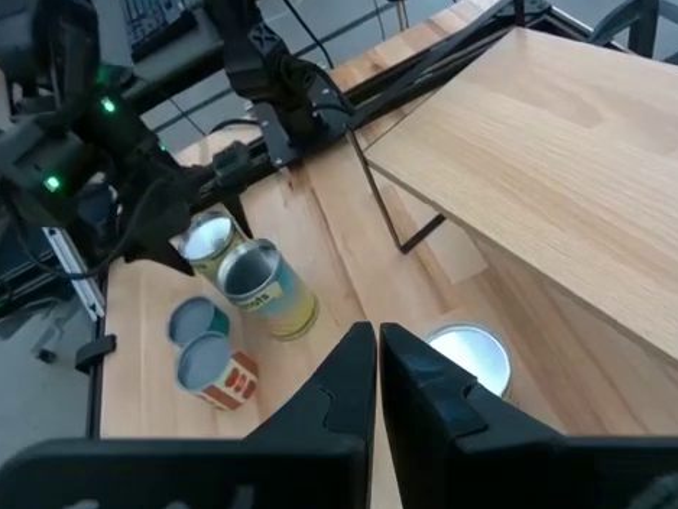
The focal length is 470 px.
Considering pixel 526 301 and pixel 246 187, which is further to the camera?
pixel 246 187

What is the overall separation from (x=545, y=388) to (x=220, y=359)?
30.0cm

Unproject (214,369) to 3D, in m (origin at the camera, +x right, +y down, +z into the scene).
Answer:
(-0.122, 0.113, 0.457)

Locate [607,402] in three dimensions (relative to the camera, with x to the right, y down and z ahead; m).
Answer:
(0.213, 0.118, 0.369)

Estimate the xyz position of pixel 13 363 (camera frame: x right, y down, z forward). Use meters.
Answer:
(-1.337, 0.449, 1.887)

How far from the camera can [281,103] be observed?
62.6 centimetres

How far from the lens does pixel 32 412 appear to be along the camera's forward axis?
5.550ft

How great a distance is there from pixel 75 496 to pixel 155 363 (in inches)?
22.51

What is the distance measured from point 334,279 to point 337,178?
0.540ft

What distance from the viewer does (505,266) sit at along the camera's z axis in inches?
18.49

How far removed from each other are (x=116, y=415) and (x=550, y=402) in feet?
1.511

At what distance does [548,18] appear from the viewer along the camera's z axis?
64.2cm

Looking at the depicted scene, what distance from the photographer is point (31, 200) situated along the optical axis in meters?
0.354

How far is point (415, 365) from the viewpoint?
8.0cm

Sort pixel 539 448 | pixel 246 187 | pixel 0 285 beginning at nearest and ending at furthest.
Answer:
1. pixel 539 448
2. pixel 246 187
3. pixel 0 285

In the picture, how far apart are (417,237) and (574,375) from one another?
21.2cm

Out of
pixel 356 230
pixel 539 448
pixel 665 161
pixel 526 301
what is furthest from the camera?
pixel 356 230

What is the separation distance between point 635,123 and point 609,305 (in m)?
0.148

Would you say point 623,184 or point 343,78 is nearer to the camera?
point 623,184

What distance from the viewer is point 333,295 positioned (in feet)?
1.721

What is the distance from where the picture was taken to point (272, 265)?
44.6 centimetres

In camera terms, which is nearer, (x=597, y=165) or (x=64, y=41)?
(x=597, y=165)

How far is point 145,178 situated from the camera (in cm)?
42.6
